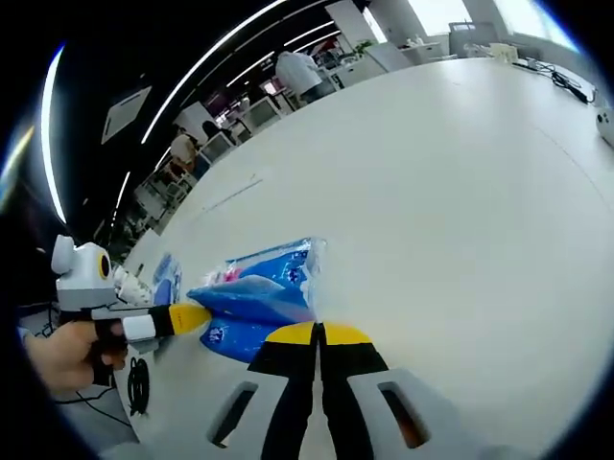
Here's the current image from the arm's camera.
Q1. Give me the direct distance from the point at (363, 188) to the point at (194, 373). I need it in centimeters.
A1. 26.6

Q2. Please report the distance between the lens and the point at (306, 88). I need it in centimeters.
A2. 200.1

Q3. What's the distance from my viewpoint to the point at (458, 268), in centimeters?
A3. 10.0

Q4. how far away is the point at (458, 268) from the point at (366, 173)
I need it in centimeters.
A4. 14.1

Q5. How far from the camera would you say the point at (363, 188) is, in centimeters?
A5. 19.6

